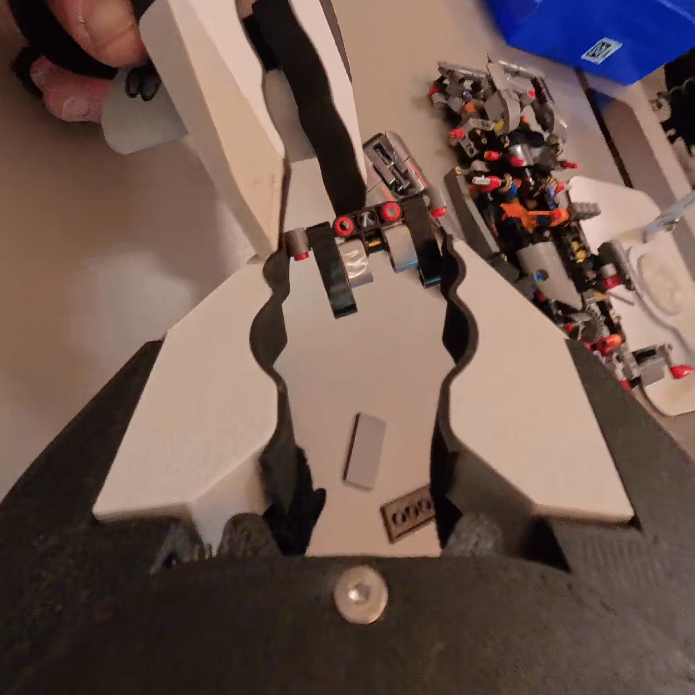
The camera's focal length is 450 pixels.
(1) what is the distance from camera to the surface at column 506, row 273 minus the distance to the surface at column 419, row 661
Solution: Approximately 233 millimetres.
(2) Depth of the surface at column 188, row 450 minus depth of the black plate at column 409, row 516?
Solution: My estimate is -154 millimetres.
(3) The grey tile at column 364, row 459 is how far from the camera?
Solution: About 223 millimetres from the camera.
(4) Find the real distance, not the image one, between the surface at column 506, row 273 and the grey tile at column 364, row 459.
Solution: Roughly 151 millimetres.
